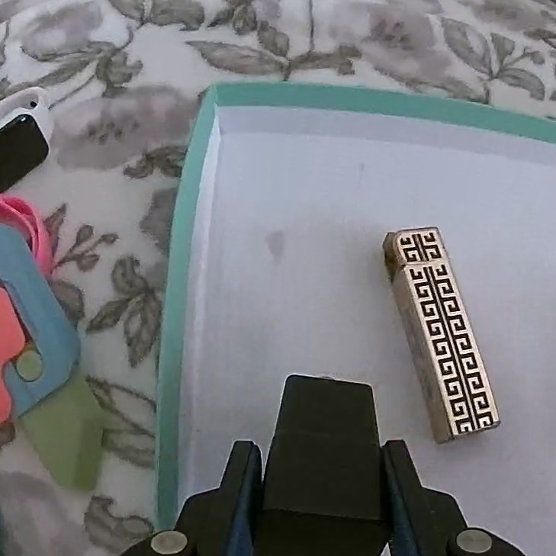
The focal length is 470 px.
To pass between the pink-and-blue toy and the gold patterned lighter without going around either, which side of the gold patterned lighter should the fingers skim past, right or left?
left

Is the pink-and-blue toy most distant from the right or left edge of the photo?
right

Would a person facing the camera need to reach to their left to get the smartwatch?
no

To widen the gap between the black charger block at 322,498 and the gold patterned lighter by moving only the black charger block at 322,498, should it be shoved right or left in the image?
left

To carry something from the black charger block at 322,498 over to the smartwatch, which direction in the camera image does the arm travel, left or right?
left

